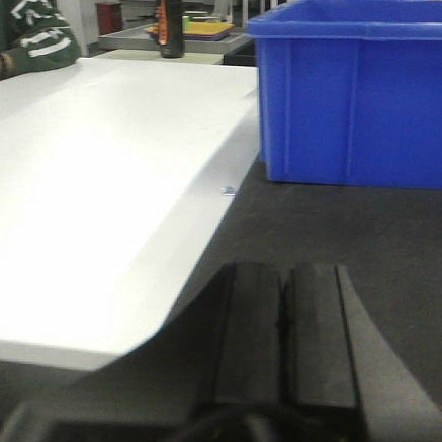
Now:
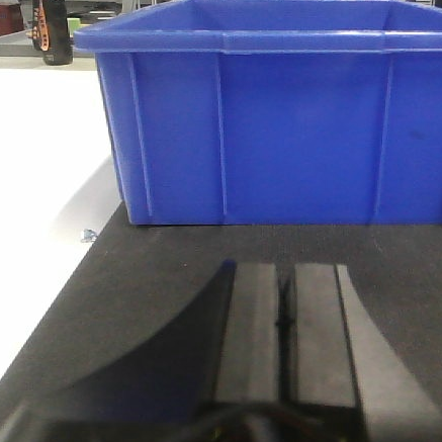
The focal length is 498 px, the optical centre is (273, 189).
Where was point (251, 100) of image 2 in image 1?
[380, 80]
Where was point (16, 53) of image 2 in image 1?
[136, 46]
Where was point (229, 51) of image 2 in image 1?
[369, 38]
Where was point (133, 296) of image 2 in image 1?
[283, 228]
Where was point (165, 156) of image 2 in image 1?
[304, 124]
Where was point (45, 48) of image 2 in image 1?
[162, 42]
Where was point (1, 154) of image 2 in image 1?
[146, 127]
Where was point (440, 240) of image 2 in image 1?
out of view
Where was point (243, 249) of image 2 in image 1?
[364, 203]
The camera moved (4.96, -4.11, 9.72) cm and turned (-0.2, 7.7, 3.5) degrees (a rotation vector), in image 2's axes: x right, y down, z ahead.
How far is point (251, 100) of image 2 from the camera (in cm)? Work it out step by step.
Match in image 1: (380, 80)
Lens distortion: small
Without the rotation = (380, 80) rotated by (0.2, -7.7, -3.5) degrees = (305, 76)
Disparity in x = 305 - 251 = 54 px
Pixels from centre = 305 - 273 = 32 px
Depth = (focal length × move right - pixels from centre × move ahead) / disparity = (498 × 4.96 - 32 × 9.72) / 54 = (2470.08 - 311.04) / 54 = 2159.04 / 54 = 40.0 cm
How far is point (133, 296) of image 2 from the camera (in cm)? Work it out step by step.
Match in image 1: (283, 228)
Lens distortion: small
Without the rotation = (283, 228) rotated by (0.2, -7.7, -3.5) degrees = (218, 228)
Disparity in x = 218 - 133 = 85 px
Pixels from centre = 218 - 273 = -55 px
Depth = (focal length × move right - pixels from centre × move ahead) / disparity = (498 × 4.96 - (-55) × 9.72) / 85 = (2470.08 - (-534.6)) / 85 = 3004.68 / 85 = 35.3 cm
